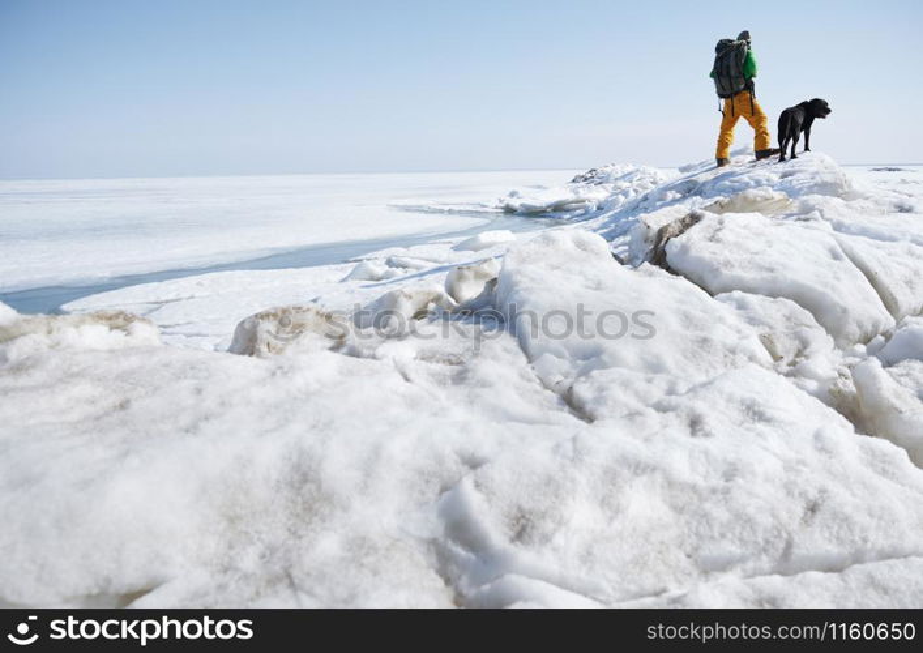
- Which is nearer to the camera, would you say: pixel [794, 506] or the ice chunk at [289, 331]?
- Pixel [794, 506].
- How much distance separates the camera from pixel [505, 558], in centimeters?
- 273.5 cm.
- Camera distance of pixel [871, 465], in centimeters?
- 303.8 cm.
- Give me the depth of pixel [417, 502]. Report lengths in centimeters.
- 288.9 cm.
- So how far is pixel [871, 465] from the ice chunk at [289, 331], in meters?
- 3.111 m.
